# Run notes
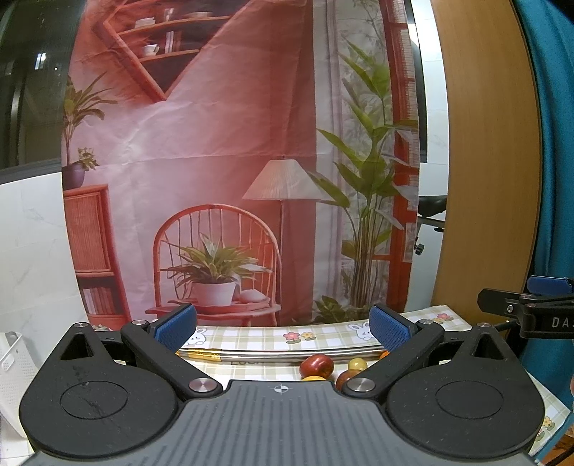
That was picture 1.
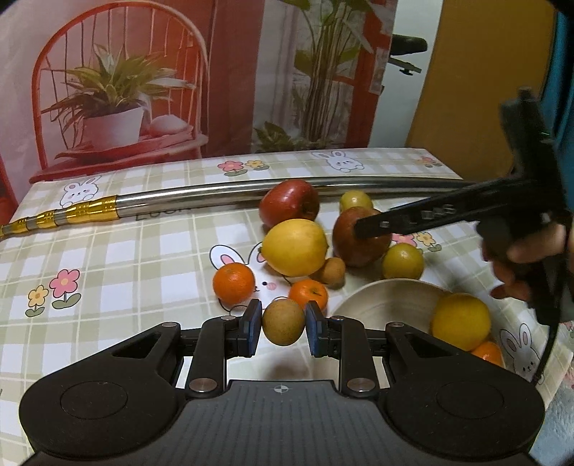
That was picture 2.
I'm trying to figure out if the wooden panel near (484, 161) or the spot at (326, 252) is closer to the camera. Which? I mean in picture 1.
wooden panel near (484, 161)

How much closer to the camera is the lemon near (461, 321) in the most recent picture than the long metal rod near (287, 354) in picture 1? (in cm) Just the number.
37.6

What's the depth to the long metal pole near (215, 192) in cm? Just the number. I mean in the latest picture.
31.1

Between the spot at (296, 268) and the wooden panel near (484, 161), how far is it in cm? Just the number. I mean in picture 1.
65.9

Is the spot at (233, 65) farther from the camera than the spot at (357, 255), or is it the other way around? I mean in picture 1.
spot at (357, 255)

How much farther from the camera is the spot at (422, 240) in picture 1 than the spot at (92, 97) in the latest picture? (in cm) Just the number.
70.9

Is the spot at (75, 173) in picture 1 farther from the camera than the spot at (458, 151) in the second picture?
yes

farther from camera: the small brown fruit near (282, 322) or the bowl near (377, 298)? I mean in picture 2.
bowl

